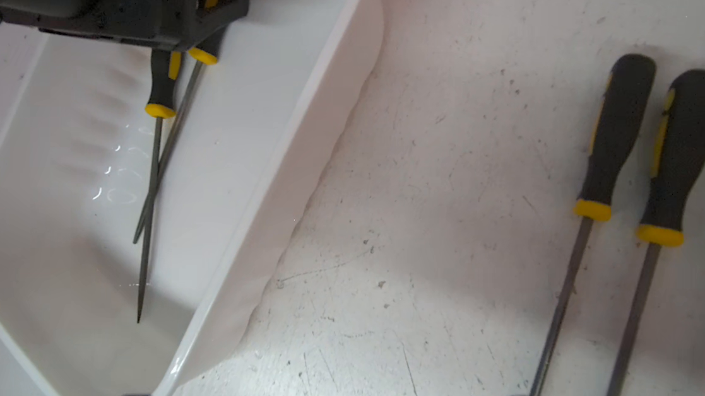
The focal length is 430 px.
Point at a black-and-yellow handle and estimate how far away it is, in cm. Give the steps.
Pixel: (696, 91)
Edge pixels: (656, 243), (701, 69)
Size in the image = √((701 − 656)² + (243 − 69)²) = 180 px
True size ≈ 6.3 cm
Depth = focal length × true size ÷ size in the image = 430 × 6.3 ÷ 180 = 15.1 cm
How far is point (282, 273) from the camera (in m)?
0.227
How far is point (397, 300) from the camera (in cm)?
20.3
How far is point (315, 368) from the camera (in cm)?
21.3
